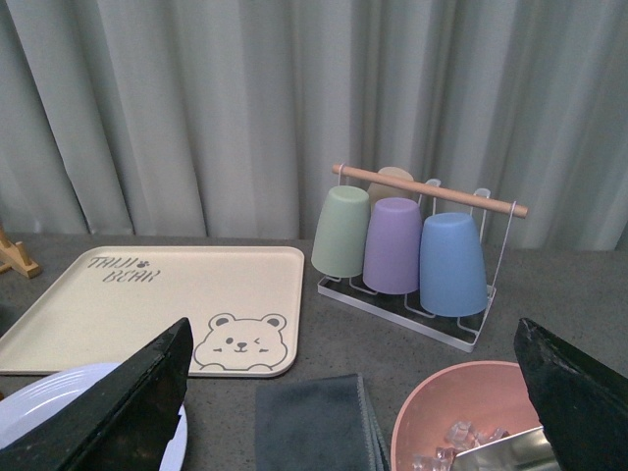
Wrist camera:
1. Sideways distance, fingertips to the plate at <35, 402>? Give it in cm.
left by 29.7 centimetres
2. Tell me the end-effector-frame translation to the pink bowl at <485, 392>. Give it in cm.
right by 14.3 centimetres, then down by 21.9 centimetres, then forward by 15.4 centimetres
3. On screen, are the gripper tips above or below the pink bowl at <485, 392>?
above
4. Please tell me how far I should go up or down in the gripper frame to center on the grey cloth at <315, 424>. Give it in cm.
down by 27.8 centimetres
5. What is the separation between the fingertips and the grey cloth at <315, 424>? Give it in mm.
323 millimetres
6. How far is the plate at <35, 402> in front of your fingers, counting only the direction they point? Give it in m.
0.185 metres
